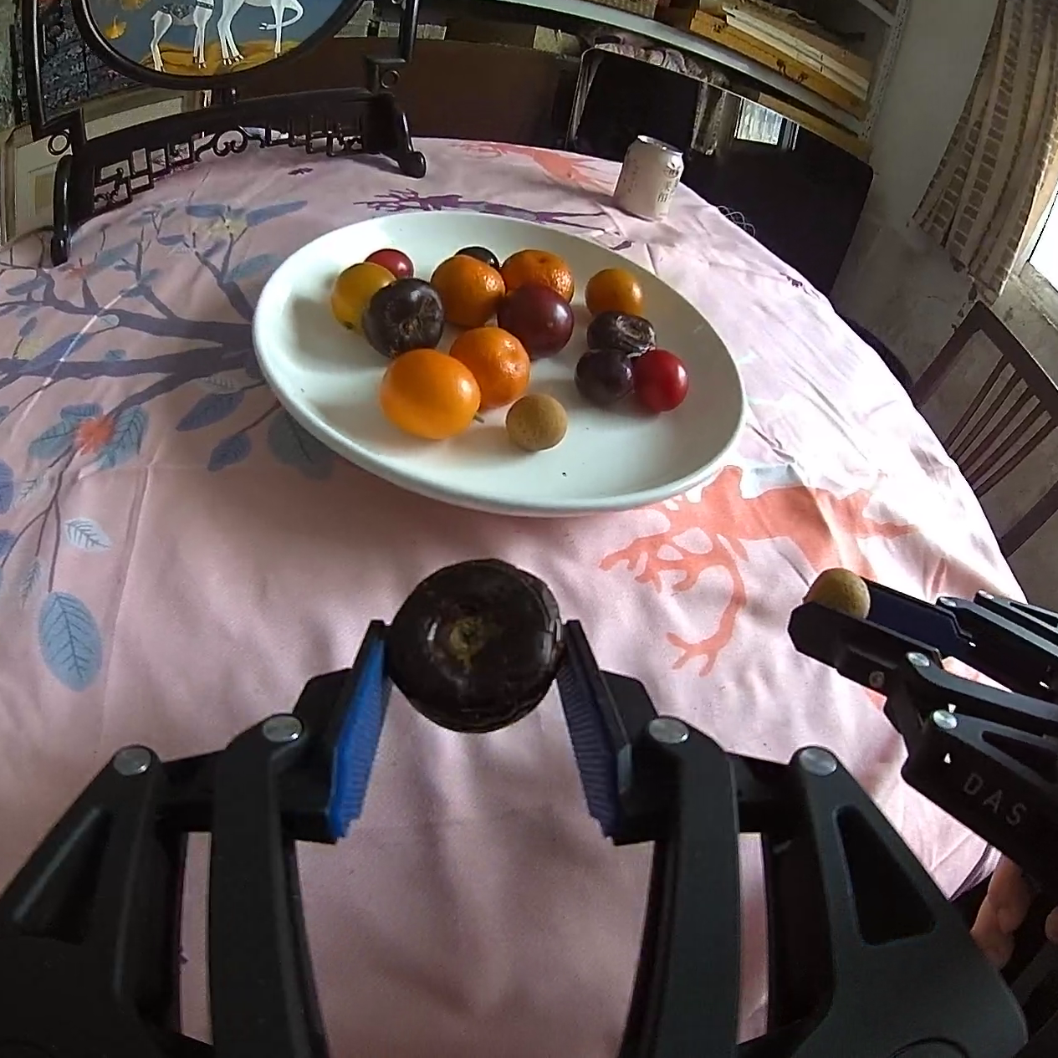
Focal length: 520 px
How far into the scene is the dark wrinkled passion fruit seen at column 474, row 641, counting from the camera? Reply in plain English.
The dark wrinkled passion fruit seen at column 474, row 641 sits 110 mm from the camera.
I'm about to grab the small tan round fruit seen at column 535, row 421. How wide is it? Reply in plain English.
Measured across, the small tan round fruit seen at column 535, row 421 comes to 26 mm.
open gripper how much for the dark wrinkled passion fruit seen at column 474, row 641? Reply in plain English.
The dark wrinkled passion fruit seen at column 474, row 641 has a width of 38 mm.
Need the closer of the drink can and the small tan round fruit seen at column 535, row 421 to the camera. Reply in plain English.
Measured from the camera, the closer of the drink can and the small tan round fruit seen at column 535, row 421 is the small tan round fruit.
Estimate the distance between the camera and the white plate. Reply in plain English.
In this image, the depth of the white plate is roughly 230 mm.
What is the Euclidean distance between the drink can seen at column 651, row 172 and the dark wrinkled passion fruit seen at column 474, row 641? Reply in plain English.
Taking depth into account, the drink can seen at column 651, row 172 and the dark wrinkled passion fruit seen at column 474, row 641 are 540 mm apart.
